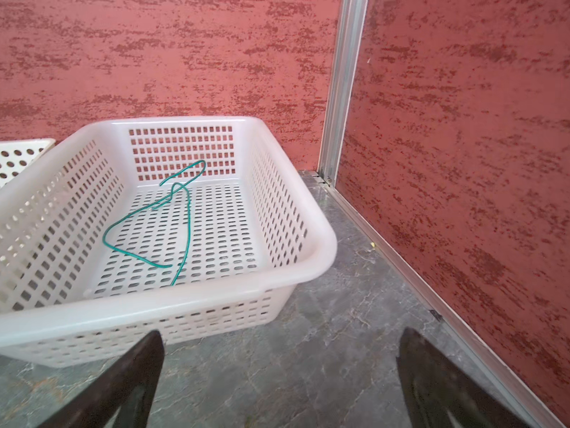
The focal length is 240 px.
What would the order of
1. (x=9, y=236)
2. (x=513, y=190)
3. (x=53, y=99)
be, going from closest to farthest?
(x=9, y=236) < (x=513, y=190) < (x=53, y=99)

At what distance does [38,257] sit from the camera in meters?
0.201

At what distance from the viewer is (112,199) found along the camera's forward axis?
339mm

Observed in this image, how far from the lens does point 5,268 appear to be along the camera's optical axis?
0.172 m

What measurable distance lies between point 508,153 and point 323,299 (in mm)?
229

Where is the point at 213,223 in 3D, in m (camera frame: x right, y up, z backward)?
(-0.104, -0.012, -0.342)

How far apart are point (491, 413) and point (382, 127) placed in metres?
0.397

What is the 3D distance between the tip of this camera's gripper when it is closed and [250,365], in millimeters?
134

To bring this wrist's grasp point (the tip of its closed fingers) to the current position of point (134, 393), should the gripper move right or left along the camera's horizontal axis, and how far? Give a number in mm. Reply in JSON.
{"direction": "left", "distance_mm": 48}

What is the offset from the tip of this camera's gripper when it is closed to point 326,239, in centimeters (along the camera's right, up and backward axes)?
(3.2, 3.2, -7.7)

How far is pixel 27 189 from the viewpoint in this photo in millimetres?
208

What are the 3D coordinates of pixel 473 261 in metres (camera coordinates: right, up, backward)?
(0.221, -0.052, -0.291)

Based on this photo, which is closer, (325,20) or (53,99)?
(53,99)

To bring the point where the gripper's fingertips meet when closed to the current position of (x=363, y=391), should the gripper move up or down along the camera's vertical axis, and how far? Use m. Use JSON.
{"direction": "down", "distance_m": 0.084}

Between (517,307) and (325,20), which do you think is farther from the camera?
(325,20)

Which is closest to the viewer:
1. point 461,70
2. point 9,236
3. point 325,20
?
point 9,236

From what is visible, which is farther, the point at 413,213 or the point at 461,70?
the point at 413,213

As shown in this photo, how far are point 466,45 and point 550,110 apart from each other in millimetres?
108

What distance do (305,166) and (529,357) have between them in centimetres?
42.7

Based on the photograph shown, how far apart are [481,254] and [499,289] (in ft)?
0.122

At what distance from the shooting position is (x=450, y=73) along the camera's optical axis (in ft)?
0.930

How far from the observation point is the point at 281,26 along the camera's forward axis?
0.392 metres

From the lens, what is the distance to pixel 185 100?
1.299 ft

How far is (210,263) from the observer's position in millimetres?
281

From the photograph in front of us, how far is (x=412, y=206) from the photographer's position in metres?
0.362

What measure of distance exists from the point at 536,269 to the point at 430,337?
11.7 centimetres

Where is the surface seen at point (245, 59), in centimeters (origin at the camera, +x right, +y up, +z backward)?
(-6.7, 24.2, -39.7)
